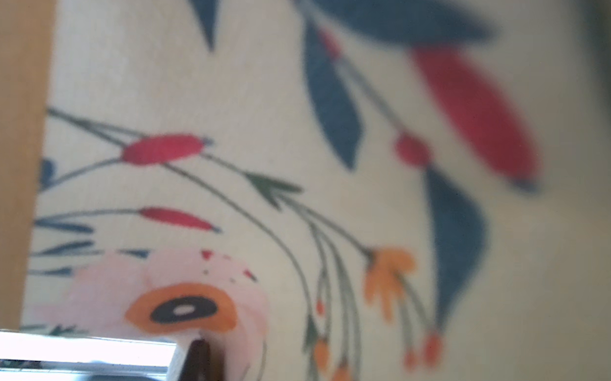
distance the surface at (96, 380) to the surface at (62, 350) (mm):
36
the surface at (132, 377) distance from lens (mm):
210
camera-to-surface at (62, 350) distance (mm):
172
